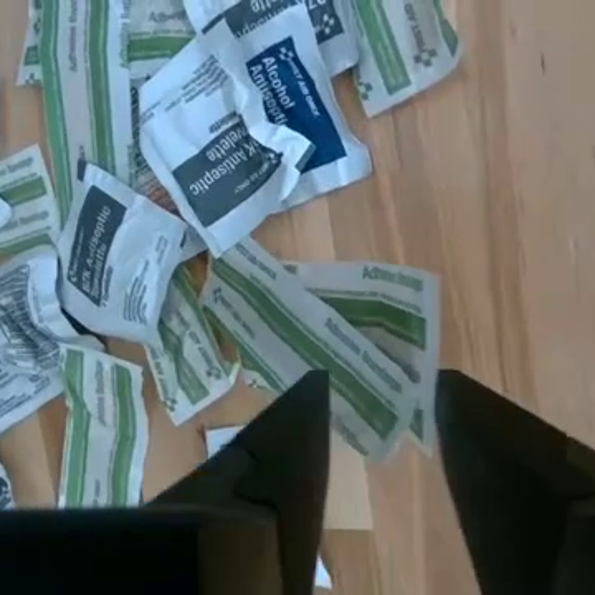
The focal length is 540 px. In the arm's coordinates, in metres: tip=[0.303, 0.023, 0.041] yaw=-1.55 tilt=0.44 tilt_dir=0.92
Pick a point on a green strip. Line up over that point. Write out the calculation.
Green strip: at (356, 390)
Spot straight below the gripper: (430, 351)
Offset right in the picture ≈ -0.019 m
Offset up in the picture ≈ -0.012 m
Picture right, in the arm's axes = (cos(yaw), sin(yaw)) = (cos(-1.55), sin(-1.55)) = (0.021, -1.000)
Picture up, in the arm's axes = (-sin(yaw), cos(yaw)) = (1.000, 0.021)
Move = offset right × picture right + offset up × picture up = -0.019 × (0.021, -1.000) + (-0.012) × (1.000, 0.021) = (-0.012, 0.019) m
Goal = tip + move = (0.303, 0.023) + (-0.012, 0.019) = (0.291, 0.042) m
Distance to move = √((-0.012)² + 0.019²) = 0.022 m
Lined up to begin with (within 0.02 m)? 0.022 ≥ 0.02, so no
